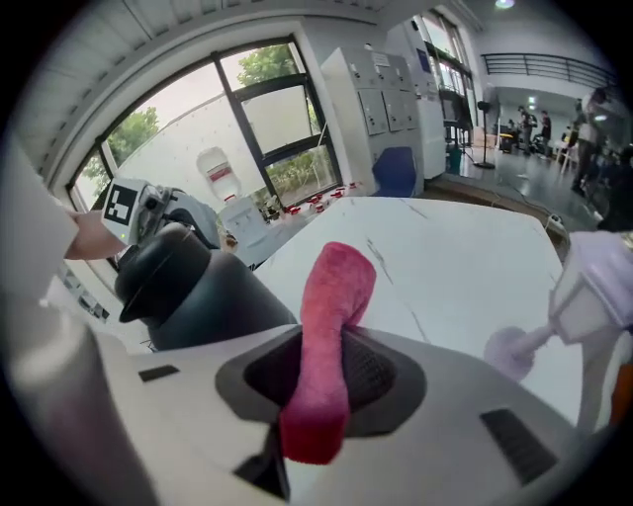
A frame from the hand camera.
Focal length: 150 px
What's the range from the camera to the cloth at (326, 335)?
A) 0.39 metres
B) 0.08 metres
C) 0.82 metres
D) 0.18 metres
B
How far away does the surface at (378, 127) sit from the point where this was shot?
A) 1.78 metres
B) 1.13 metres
B
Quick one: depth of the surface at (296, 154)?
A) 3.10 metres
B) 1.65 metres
B
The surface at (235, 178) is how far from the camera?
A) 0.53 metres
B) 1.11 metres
B
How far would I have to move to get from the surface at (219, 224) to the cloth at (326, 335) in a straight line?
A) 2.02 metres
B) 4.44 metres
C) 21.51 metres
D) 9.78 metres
A
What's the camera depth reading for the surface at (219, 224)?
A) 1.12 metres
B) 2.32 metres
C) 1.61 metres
C
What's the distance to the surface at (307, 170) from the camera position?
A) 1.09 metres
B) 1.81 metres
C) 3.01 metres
B
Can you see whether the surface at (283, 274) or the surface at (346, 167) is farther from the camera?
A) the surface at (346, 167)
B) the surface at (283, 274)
A
